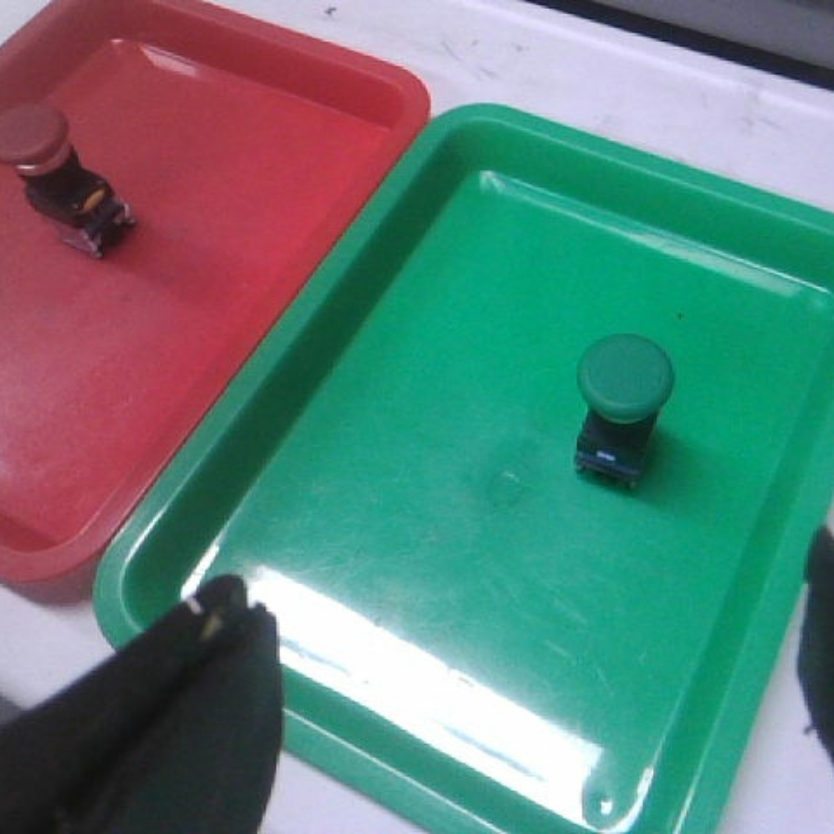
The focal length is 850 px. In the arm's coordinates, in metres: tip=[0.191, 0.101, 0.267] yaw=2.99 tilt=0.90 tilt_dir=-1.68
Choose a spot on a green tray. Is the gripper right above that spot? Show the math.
Green tray: pixel (530, 647)
Where the gripper would land: (569, 817)
Gap right in the image ~ -0.014 m
Gap up in the image ~ 0.065 m
Image right, in the arm's axes = (cos(yaw), sin(yaw)) = (cos(2.99), sin(2.99)) = (-0.989, 0.151)
Image up, in the arm's axes = (-sin(yaw), cos(yaw)) = (-0.151, -0.989)
Move = gap right * image right + gap up * image up = -0.014 * (-0.989, 0.151) + 0.065 * (-0.151, -0.989) = (0.004, -0.066) m
Target = tip + move = (0.191, 0.101) + (0.004, -0.066) = (0.195, 0.035) m
Distance to move = sqrt(0.004**2 + (-0.066)**2) = 0.066 m
Lined up (within 0.02 m)? 0.066 >= 0.02, so no
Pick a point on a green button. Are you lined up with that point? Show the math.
Green button: pixel (628, 374)
Where the gripper would land: (569, 817)
Gap right in the image ~ 0.030 m
Gap up in the image ~ 0.147 m
Image right, in the arm's axes = (cos(yaw), sin(yaw)) = (cos(2.99), sin(2.99)) = (-0.989, 0.151)
Image up, in the arm's axes = (-sin(yaw), cos(yaw)) = (-0.151, -0.989)
Move = gap right * image right + gap up * image up = 0.030 * (-0.989, 0.151) + 0.147 * (-0.151, -0.989) = (-0.052, -0.141) m
Target = tip + move = (0.191, 0.101) + (-0.052, -0.141) = (0.139, -0.040) m
Distance to move = sqrt((-0.052)**2 + (-0.141)**2) = 0.150 m
Lined up (within 0.02 m)? 0.150 >= 0.02, so no
